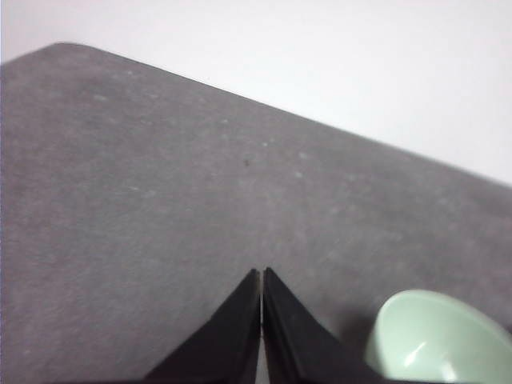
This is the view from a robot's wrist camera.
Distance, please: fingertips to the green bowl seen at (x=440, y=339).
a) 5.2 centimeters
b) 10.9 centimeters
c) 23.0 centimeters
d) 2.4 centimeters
c
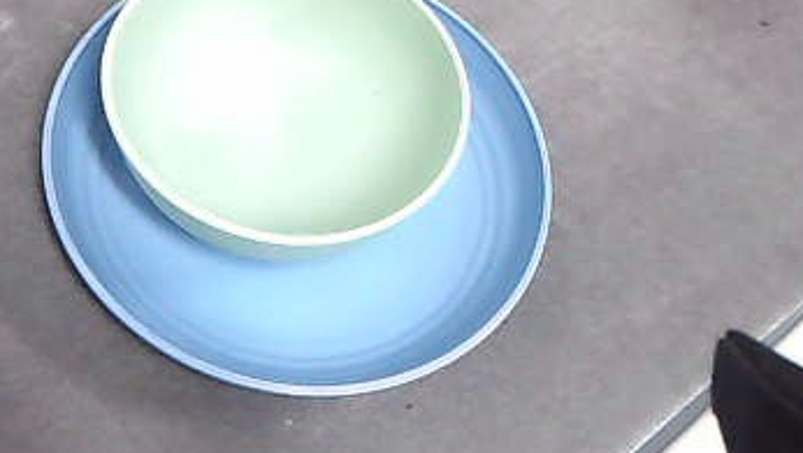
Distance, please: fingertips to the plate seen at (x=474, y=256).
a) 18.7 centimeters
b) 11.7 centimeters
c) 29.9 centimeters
c
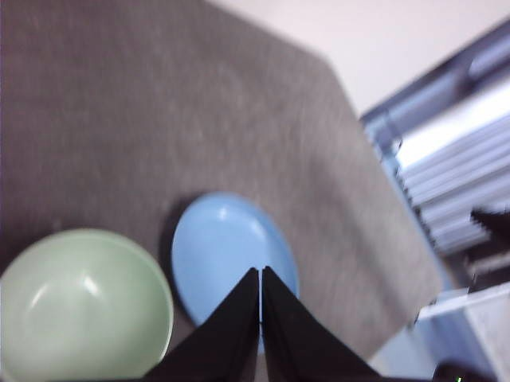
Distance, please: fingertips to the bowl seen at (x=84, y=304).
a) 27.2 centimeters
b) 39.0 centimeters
a
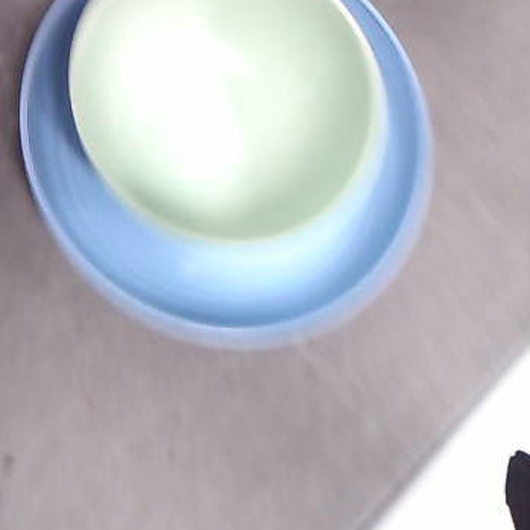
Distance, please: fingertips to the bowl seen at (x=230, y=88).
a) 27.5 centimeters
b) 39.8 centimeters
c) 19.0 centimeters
a
